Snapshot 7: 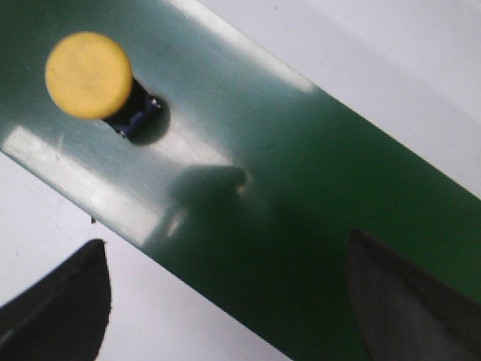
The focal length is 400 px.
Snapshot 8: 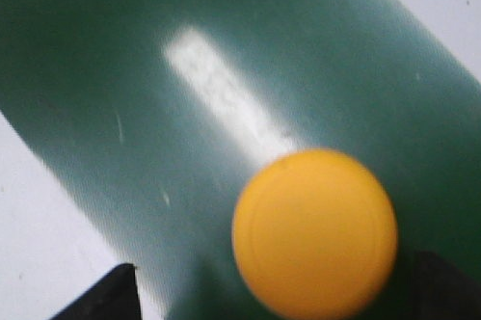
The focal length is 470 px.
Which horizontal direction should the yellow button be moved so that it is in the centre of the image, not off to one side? Left
